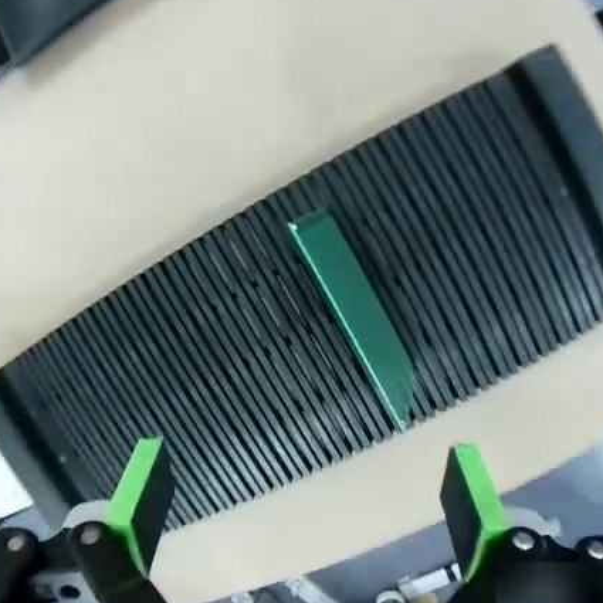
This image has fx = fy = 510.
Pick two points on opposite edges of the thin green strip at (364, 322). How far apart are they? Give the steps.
Real span ≈ 12.5 cm
Endpoints: (306, 214), (410, 407)
Apparent span = √((410 − 306)² + (407 − 214)²) = 219 px
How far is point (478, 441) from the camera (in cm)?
35.0
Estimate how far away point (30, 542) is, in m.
0.085
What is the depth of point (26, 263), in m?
0.355
